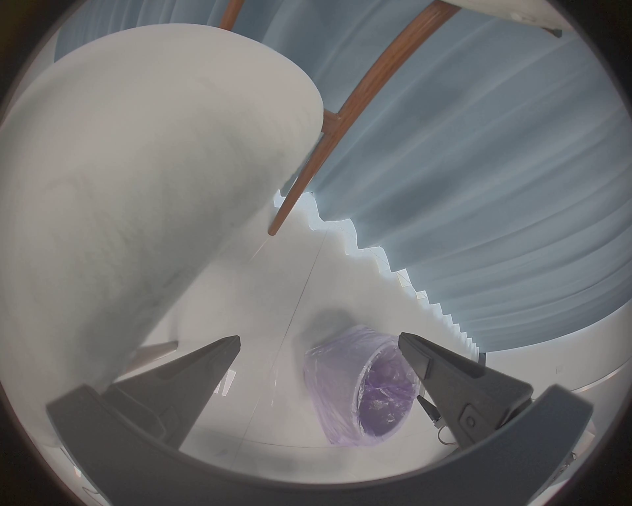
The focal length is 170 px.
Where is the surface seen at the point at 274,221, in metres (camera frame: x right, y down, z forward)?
(-0.122, -0.095, 0.489)

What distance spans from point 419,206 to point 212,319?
0.665m

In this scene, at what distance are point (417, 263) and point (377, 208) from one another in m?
0.297

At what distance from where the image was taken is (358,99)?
18.0 centimetres

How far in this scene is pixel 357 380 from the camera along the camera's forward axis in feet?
0.865

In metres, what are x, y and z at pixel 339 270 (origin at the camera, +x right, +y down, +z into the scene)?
(0.090, 0.065, 0.642)

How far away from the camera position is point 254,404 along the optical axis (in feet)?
1.138

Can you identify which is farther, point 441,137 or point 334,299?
point 334,299

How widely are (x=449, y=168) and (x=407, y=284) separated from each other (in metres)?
0.646

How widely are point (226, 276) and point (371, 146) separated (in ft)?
1.740

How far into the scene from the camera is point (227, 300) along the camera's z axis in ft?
1.360

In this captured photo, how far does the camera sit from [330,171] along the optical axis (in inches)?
21.54

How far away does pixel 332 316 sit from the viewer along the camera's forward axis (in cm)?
56.1

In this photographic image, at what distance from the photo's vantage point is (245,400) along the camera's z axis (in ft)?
1.119

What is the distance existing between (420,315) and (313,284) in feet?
2.304

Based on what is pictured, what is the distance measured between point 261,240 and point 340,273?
12.32 inches

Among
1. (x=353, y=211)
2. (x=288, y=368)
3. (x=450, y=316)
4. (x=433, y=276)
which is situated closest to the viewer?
(x=288, y=368)

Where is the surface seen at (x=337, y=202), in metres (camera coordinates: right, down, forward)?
(0.070, -0.166, 0.540)

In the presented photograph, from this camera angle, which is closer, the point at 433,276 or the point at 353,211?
the point at 353,211

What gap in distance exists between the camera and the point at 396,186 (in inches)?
19.83

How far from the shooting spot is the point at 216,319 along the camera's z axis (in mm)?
384

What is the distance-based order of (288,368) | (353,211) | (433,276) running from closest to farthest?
(288,368), (353,211), (433,276)
